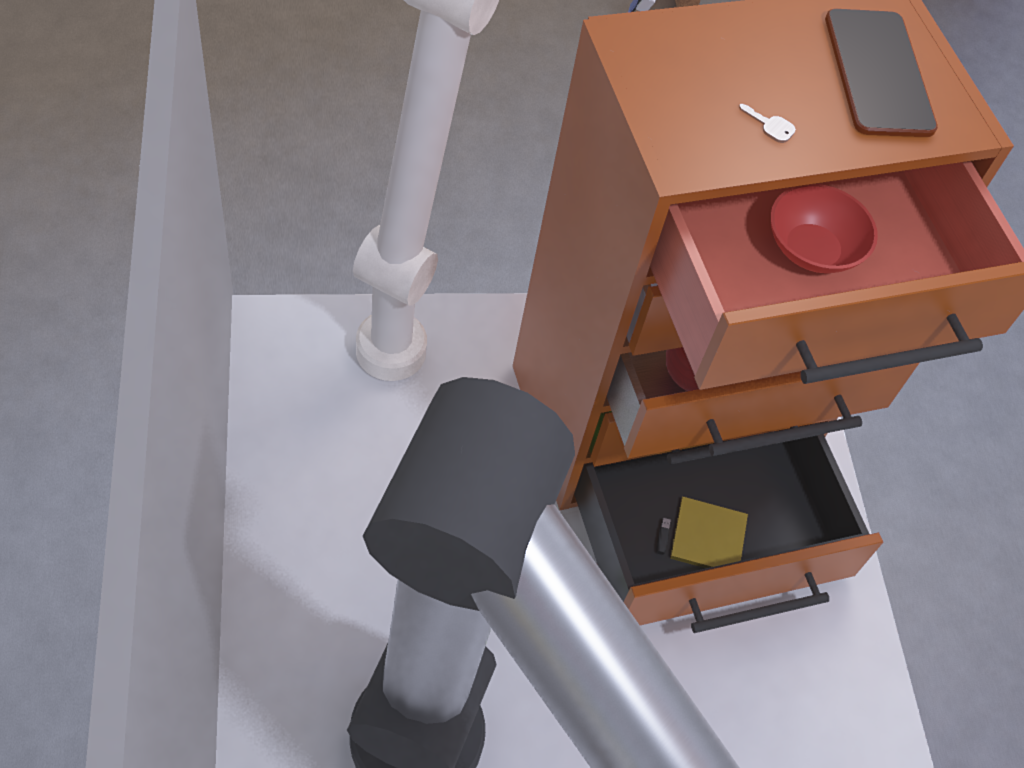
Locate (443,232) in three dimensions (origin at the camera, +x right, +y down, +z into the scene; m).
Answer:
(-0.136, -0.301, 2.468)

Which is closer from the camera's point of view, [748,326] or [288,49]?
[748,326]

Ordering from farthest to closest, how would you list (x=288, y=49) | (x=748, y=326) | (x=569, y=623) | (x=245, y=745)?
1. (x=288, y=49)
2. (x=245, y=745)
3. (x=748, y=326)
4. (x=569, y=623)

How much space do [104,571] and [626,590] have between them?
0.645m

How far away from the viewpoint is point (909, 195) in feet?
3.704

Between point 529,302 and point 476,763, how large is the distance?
19.37 inches

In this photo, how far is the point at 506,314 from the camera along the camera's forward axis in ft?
5.068

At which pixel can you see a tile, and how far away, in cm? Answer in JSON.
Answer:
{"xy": [708, 534], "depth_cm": 138.6}

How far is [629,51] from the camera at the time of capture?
104.1 centimetres

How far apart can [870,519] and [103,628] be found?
1735 mm

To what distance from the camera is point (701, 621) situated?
1286 millimetres

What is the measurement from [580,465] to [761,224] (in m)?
0.355

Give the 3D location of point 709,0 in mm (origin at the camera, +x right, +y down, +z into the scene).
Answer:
(466, -904, 2933)

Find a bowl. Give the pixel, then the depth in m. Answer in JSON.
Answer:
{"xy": [823, 228], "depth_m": 1.090}

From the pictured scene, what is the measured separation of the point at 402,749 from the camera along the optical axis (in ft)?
3.616

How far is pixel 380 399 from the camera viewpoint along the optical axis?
1.458m

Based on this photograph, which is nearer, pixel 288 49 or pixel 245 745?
pixel 245 745

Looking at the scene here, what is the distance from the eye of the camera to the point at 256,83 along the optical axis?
262.7 centimetres

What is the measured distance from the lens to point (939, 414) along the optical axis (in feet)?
7.761
